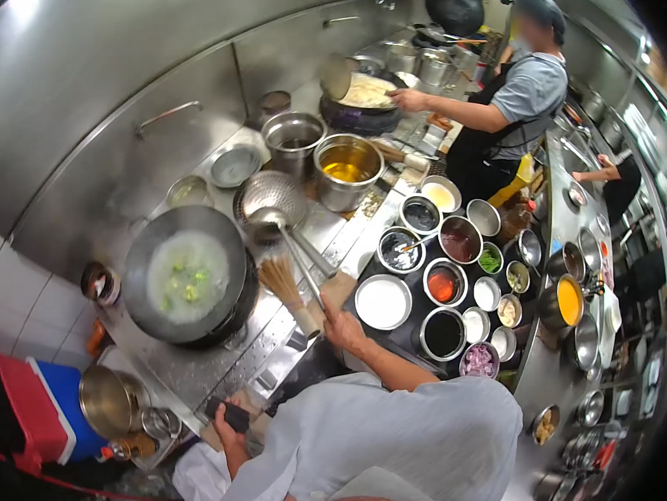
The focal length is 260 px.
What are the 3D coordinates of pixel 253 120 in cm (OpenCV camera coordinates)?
(-38.1, -63.6, 113.6)

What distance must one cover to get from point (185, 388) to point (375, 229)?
0.883m

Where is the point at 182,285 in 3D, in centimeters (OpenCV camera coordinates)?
(-46.3, 11.3, 71.5)

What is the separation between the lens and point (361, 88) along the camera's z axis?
1120mm

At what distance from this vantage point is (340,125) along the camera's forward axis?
111.2 cm

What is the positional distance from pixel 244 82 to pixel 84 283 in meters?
1.102

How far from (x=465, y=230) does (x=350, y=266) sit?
0.446 metres

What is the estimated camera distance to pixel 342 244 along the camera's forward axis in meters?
0.938

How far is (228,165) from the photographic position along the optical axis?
0.989 meters

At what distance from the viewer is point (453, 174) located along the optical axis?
1.177 meters

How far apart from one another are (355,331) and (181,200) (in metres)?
0.810

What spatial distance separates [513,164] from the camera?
3.086ft

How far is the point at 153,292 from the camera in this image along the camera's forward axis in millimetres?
676

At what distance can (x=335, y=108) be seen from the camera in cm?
108.2

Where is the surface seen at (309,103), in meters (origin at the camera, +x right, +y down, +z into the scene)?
(-0.104, -0.725, 1.160)

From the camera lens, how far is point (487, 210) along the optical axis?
2.936 feet

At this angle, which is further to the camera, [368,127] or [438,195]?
[368,127]

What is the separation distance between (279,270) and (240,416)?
461 millimetres

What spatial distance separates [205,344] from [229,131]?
938mm
